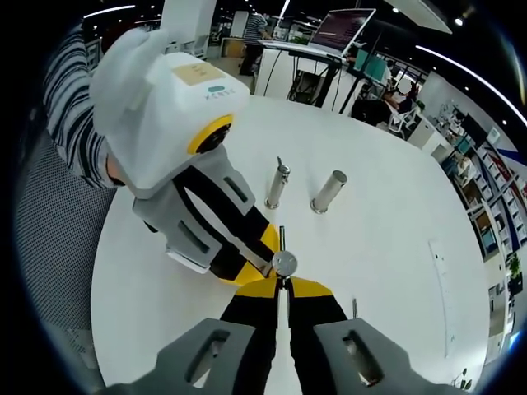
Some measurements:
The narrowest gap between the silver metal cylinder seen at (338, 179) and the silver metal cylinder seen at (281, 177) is 0.048 meters.
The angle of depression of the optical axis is 53°.
